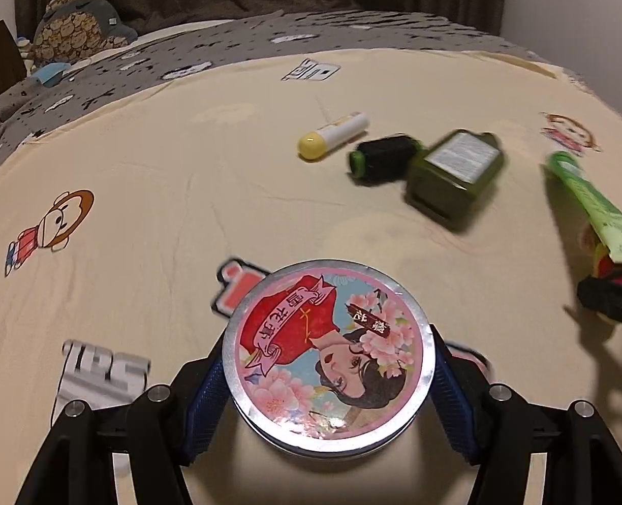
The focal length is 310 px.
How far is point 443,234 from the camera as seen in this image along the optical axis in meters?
0.176

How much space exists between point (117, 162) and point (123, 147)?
0.100 ft

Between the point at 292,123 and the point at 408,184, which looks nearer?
the point at 408,184

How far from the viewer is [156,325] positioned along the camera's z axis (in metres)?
0.146

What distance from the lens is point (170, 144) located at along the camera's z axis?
27.4cm

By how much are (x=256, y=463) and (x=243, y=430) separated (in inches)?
0.59

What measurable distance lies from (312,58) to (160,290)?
1.322ft

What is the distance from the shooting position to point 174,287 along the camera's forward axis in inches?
6.40

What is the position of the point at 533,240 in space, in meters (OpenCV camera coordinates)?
(0.146, -0.008, 0.169)

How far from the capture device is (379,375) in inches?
3.29

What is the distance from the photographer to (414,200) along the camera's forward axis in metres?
0.189

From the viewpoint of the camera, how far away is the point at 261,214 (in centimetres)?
19.6

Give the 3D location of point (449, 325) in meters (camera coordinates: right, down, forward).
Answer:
(0.067, 0.036, 0.139)

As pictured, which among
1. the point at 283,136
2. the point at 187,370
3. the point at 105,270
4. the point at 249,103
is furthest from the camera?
the point at 249,103

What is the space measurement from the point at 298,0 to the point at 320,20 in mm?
522

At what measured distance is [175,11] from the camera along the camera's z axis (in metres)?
1.025

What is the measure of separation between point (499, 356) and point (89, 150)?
1.436 ft

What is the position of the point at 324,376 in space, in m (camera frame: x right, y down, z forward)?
(0.003, 0.035, 0.084)

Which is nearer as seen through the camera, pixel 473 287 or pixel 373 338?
pixel 373 338

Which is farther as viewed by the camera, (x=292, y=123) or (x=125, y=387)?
(x=292, y=123)

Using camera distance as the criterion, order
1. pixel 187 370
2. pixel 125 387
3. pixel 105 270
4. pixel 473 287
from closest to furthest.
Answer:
1. pixel 187 370
2. pixel 125 387
3. pixel 473 287
4. pixel 105 270

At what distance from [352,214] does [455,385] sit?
13.2 cm

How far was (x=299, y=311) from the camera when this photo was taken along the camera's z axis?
0.323ft
